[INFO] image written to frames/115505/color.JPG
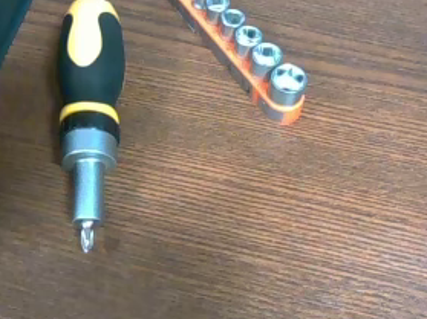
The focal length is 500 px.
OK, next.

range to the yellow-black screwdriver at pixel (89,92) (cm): 20.3
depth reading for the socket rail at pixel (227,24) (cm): 24.2
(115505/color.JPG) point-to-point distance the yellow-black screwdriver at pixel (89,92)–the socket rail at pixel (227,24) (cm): 7.8
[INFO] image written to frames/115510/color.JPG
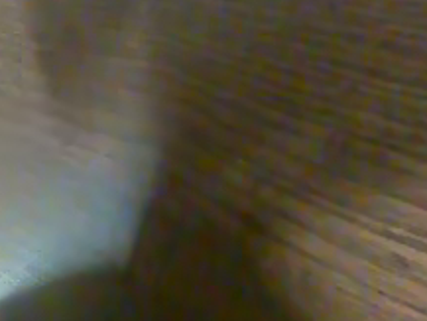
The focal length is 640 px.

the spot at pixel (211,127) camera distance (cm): 20.8
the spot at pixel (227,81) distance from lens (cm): 20.5
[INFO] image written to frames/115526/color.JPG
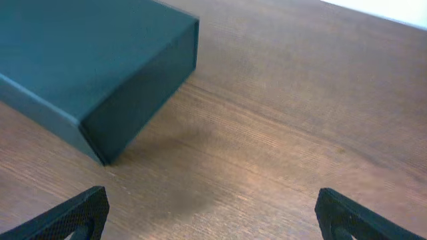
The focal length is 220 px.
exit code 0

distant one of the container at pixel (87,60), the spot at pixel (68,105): container at pixel (87,60)
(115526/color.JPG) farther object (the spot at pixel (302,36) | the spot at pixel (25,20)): spot at pixel (302,36)
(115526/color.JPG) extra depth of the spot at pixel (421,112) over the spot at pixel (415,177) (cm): 6.8
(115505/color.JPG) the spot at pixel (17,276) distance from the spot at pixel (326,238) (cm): 12.4
